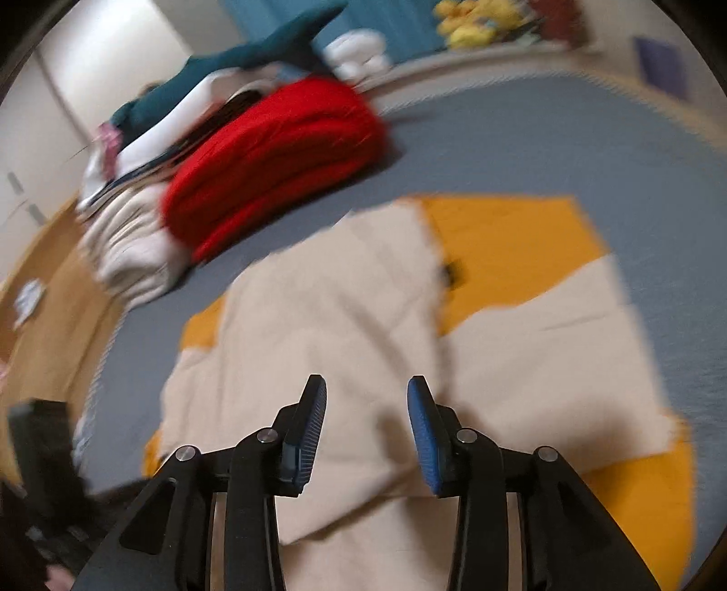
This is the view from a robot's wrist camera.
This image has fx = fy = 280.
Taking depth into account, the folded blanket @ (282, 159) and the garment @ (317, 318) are 346 millimetres apart.
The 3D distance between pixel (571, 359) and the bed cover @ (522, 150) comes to 355 millimetres.
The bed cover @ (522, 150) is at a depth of 340 millimetres.
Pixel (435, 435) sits 82 millimetres from the camera.
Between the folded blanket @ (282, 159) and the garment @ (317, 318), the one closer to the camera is the garment.
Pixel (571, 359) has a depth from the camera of 153 millimetres.
